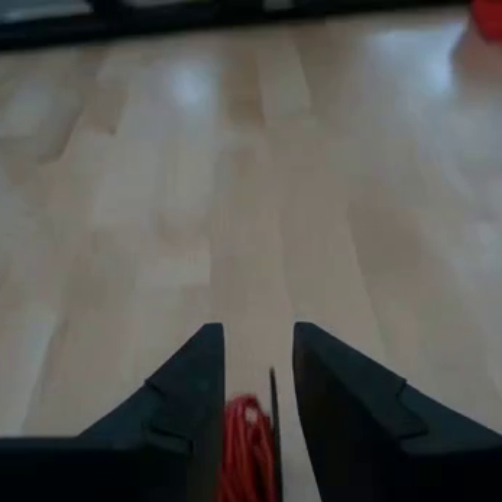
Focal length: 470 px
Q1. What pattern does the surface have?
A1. Wood grain in planks

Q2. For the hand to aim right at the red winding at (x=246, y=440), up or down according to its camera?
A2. down

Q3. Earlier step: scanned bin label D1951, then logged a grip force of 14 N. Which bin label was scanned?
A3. D1951

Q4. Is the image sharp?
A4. No, it's rather blurry

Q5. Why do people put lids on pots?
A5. A lid keeps heat and steam in, so food cooks faster.

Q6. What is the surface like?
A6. It is a pale, slightly shiny wooden surface.

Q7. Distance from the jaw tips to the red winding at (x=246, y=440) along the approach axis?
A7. 5.9 centimeters

